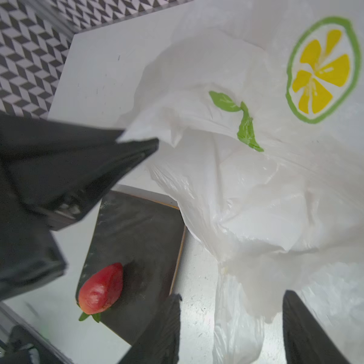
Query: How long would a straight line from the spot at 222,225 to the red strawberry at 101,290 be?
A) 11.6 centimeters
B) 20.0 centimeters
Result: B
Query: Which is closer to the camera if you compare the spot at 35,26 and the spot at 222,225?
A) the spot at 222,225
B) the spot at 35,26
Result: A
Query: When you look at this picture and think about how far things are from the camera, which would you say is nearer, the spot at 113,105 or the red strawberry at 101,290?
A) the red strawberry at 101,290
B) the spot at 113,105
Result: A
